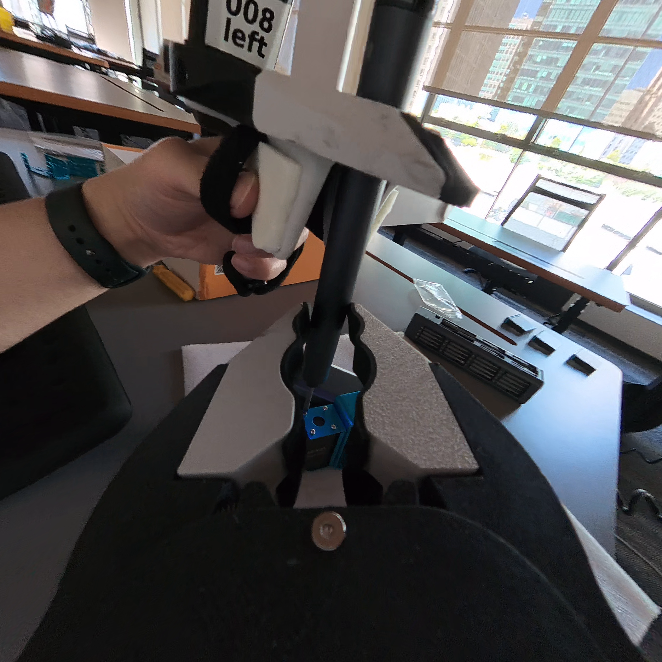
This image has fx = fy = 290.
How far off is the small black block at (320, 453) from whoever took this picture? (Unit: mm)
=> ~197 millimetres.
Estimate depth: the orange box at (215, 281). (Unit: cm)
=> ~33.7 centimetres.
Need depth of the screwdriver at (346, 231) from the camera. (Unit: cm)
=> ~10.8 centimetres.
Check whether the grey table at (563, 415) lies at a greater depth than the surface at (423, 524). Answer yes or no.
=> Yes.
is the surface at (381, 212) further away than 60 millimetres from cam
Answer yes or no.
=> Yes.
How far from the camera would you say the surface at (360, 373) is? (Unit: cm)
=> ~10.9 centimetres.
